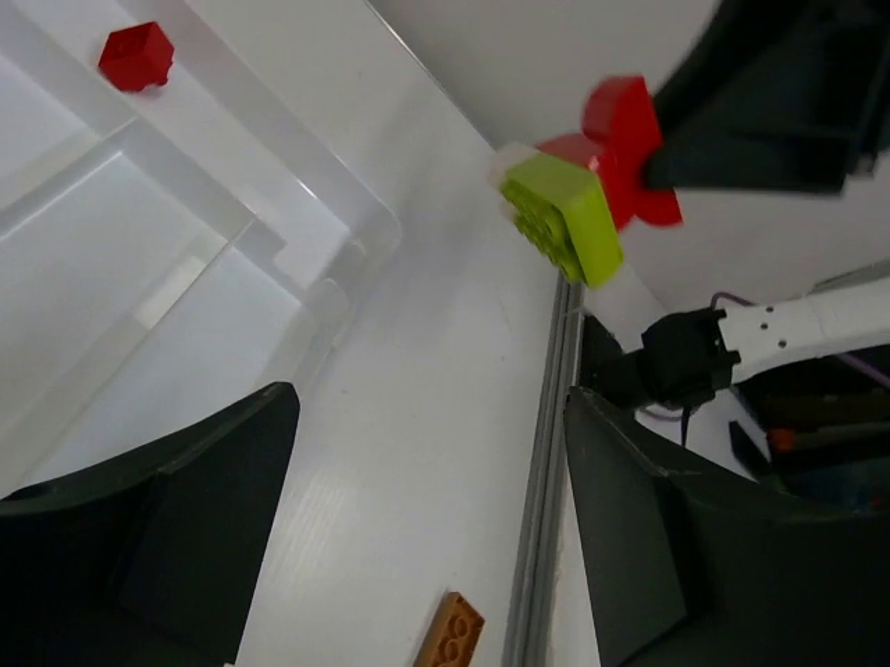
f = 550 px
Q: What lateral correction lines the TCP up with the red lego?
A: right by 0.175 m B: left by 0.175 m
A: B
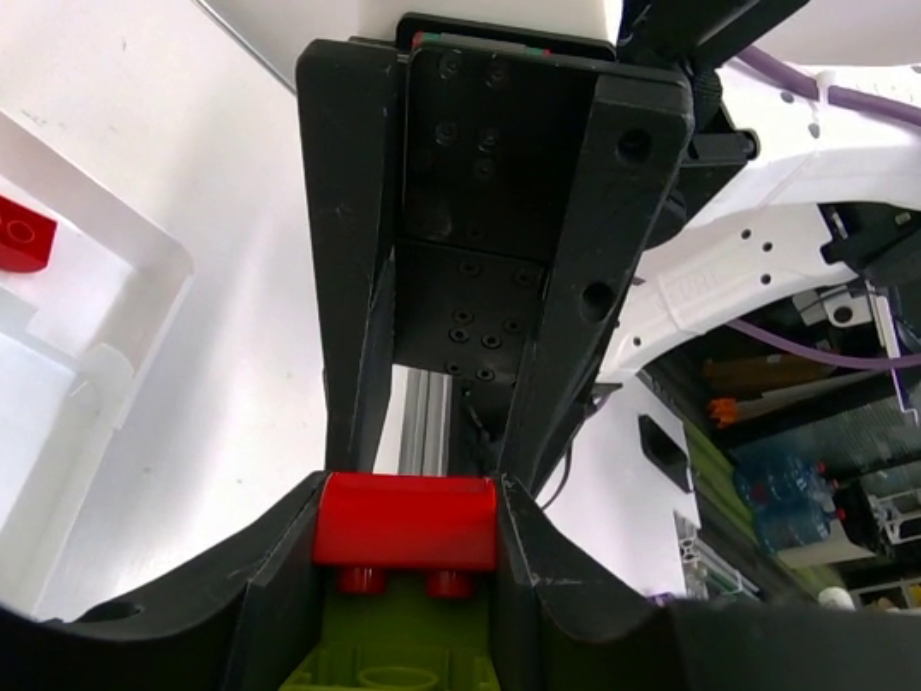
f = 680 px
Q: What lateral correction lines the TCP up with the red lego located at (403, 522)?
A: right by 0.002 m
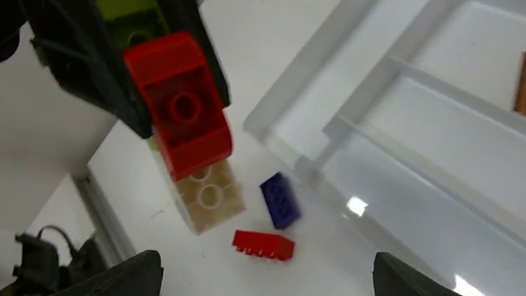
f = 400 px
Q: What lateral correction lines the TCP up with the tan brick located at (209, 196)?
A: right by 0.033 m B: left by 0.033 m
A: B
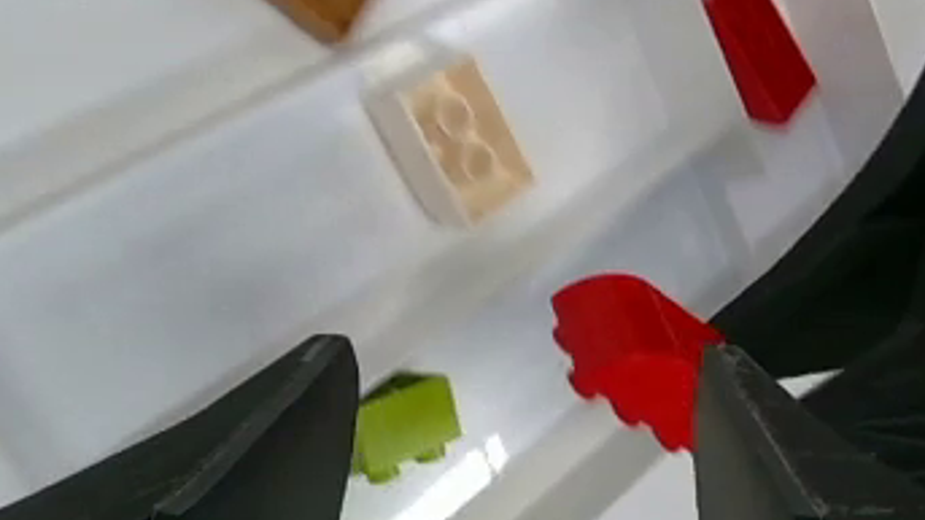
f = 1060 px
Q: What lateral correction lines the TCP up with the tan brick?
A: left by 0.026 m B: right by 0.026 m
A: A
